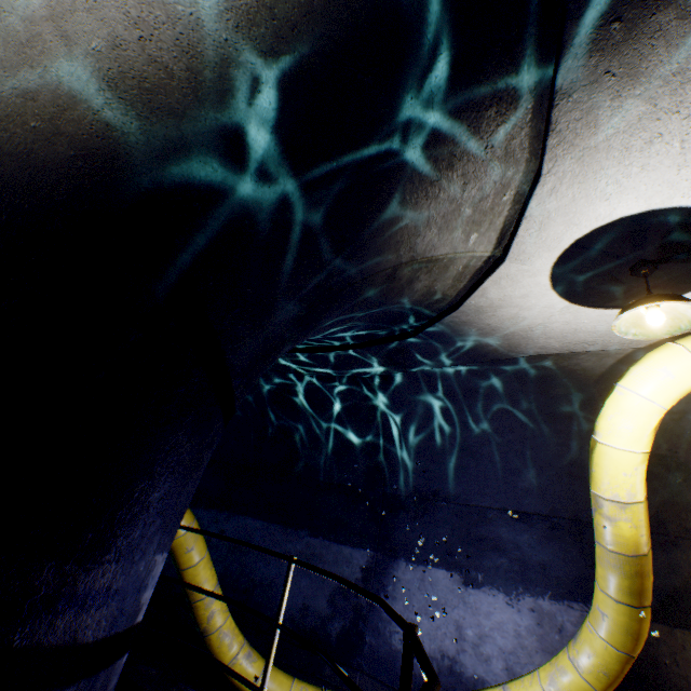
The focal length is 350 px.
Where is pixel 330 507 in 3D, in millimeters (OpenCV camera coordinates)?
(-274, 3055, 6496)

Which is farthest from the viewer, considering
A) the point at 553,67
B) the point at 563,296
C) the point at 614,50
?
the point at 563,296

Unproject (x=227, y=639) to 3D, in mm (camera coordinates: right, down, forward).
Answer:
(-1545, 3845, 4516)

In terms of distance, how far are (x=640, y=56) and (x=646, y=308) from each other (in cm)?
156

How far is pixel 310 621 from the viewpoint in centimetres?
577

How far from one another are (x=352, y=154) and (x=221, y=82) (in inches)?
27.6

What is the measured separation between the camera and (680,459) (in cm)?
405

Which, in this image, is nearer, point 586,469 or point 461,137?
point 461,137

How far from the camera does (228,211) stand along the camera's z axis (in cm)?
174

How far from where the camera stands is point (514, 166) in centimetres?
220

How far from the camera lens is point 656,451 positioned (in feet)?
13.5

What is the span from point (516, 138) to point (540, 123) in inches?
5.2

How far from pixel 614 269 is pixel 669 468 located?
3043 mm

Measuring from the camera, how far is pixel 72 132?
54.8 inches

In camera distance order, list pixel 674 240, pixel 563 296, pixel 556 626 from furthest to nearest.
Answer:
pixel 556 626 → pixel 563 296 → pixel 674 240

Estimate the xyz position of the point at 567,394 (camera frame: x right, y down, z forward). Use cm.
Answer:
(276, 61, 430)

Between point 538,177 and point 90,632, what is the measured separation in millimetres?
3313

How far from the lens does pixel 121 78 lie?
140cm

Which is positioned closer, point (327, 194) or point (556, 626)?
point (327, 194)

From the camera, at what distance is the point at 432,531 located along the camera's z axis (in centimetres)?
550

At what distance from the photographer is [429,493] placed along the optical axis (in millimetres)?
5723

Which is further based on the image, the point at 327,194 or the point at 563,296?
the point at 563,296

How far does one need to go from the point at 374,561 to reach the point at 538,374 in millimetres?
4117
